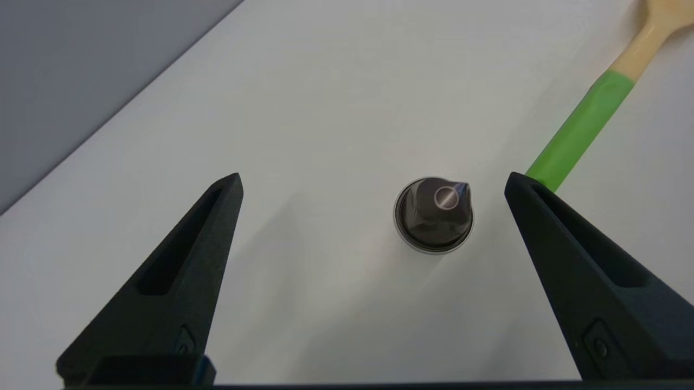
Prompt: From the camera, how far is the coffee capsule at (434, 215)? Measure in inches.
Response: 5.6in

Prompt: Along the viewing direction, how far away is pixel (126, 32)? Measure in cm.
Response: 17.9cm

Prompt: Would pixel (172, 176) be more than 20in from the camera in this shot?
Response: no

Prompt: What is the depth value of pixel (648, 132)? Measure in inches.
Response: 6.8in

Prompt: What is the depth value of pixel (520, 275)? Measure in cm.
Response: 15.7cm

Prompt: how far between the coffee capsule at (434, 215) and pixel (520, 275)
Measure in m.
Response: 0.053m

